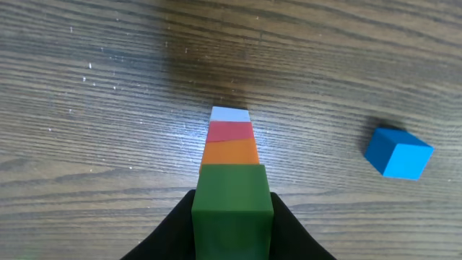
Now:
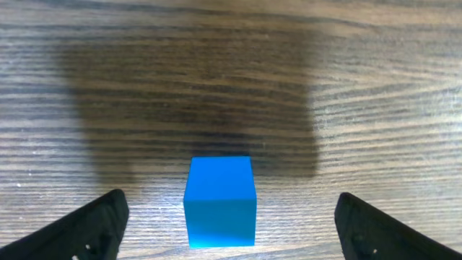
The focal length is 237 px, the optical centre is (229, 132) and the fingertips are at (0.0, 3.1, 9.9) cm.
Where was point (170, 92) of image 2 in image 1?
[383, 88]
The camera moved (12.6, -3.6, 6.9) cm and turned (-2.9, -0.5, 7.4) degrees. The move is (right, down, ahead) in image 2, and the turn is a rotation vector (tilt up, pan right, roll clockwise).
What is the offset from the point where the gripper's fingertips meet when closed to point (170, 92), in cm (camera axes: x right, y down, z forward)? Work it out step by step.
Same point in image 1: (383, 88)
Lens distortion: small
Corrected for the turn = (383, 88) rotated by (2.9, 0.5, -7.4) degrees = (380, 55)
Disparity in x = 380 - 170 = 210 px
Pixels from centre = 380 - 229 = 151 px
Depth = (focal length · move right - pixels from centre · move ahead) / disparity = (237 · 12.6 - 151 · 6.9) / 210 = (2986.2 - 1041.9) / 210 = 1944.3 / 210 = 9.3 cm
Right of the camera = (x - centre x) · depth / focal length = (170 - 229) · 9.3 / 237 = -2.3 cm
Down from the camera = (y - centre y) · depth / focal length = (92 - 132) · 9.3 / 237 = -1.6 cm
From the fingertips = (right, down, depth) - fingertips = (-2.3, -1.6, 9.3) - (0.0, 3.1, 9.9) = (-2.3, -4.7, -0.6) cm
Between the fingers? no
